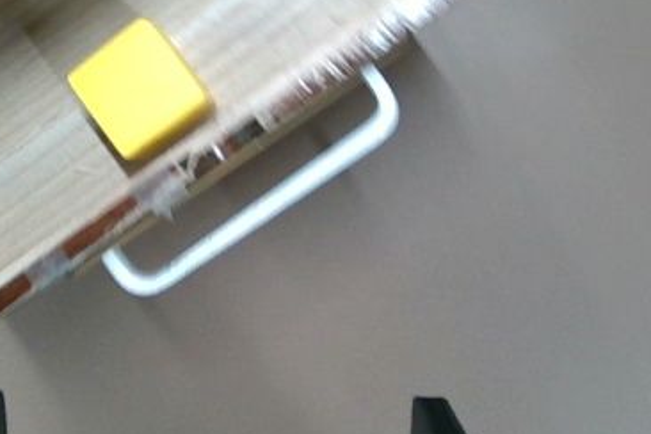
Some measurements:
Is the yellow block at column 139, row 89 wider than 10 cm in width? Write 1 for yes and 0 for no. 0
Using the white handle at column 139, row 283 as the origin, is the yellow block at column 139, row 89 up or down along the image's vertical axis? Up.
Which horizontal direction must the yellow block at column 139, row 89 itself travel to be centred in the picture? Right.
